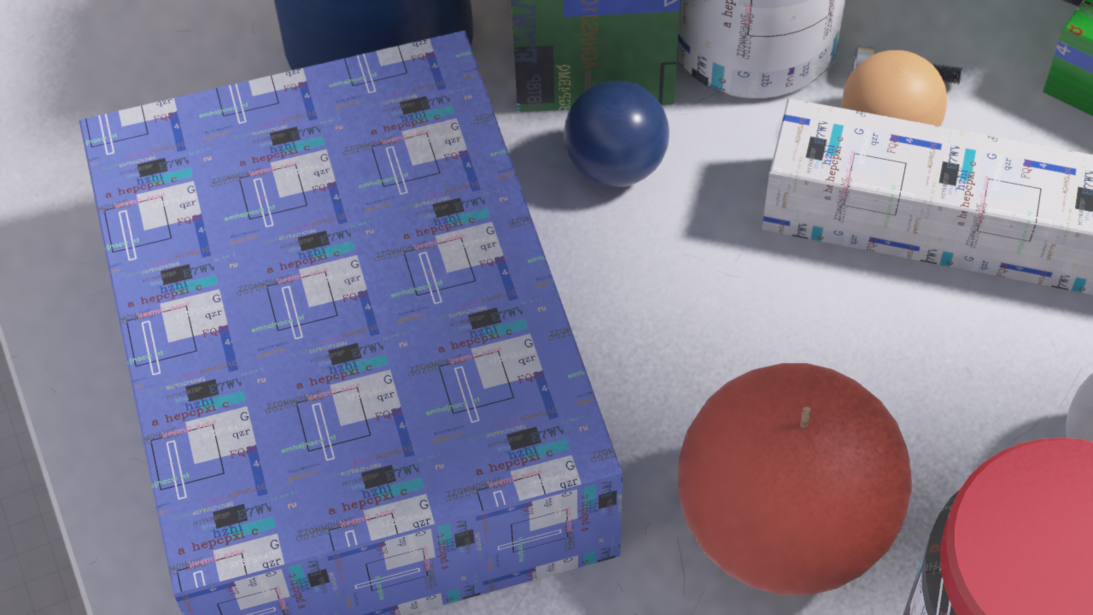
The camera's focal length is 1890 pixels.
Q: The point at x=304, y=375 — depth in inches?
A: 26.0
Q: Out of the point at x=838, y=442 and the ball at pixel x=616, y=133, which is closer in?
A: point at x=838, y=442
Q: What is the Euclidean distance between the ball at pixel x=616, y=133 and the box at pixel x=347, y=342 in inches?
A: 6.0
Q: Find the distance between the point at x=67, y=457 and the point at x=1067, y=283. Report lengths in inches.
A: 15.6
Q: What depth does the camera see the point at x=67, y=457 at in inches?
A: 28.3
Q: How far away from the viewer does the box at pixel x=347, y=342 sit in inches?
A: 26.3
